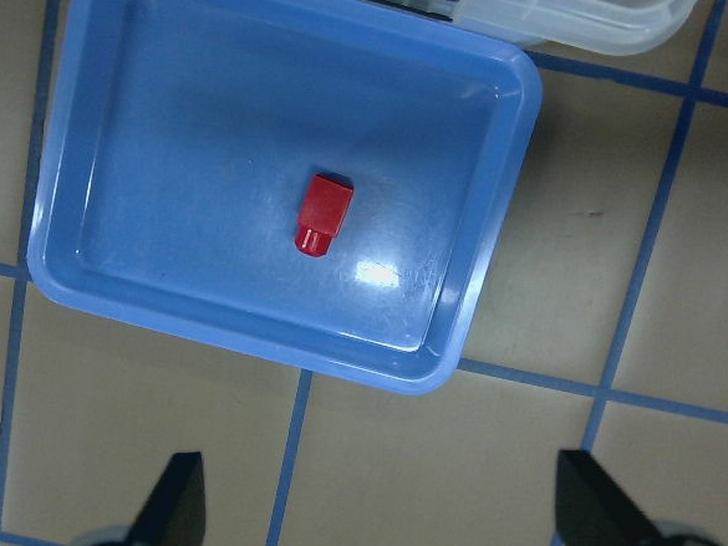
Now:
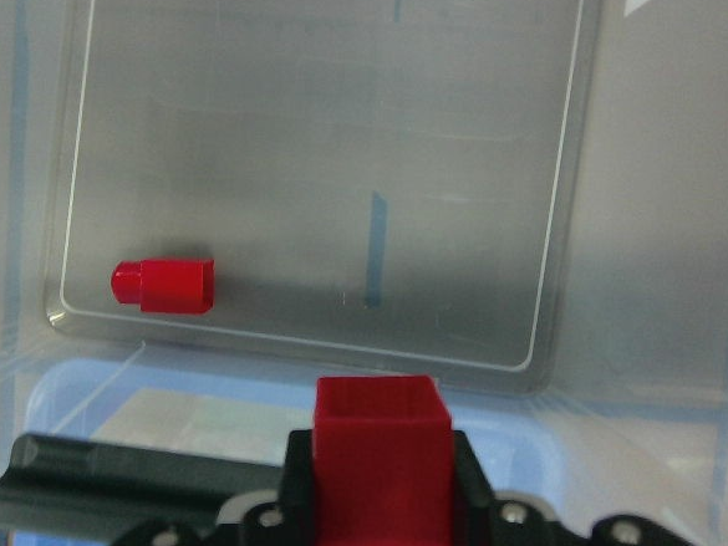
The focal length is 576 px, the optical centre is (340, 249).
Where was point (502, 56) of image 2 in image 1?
out of view
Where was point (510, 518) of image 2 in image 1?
on the gripper
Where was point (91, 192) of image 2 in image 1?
out of view
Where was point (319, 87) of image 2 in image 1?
out of view
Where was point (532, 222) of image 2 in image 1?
out of view
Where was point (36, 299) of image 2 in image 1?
out of view
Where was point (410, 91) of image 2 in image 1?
out of view
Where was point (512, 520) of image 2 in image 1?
on the gripper
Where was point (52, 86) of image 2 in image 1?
out of view
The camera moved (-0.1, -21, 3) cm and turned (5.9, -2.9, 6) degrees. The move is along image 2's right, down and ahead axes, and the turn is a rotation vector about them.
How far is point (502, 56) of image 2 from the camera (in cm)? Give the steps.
Same point in image 1: out of view, so can't triangulate
Depth ≈ 36.4 cm
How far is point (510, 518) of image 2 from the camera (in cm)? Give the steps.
Same point in image 1: it moves with the camera, so can't triangulate
Depth ≈ 11.1 cm
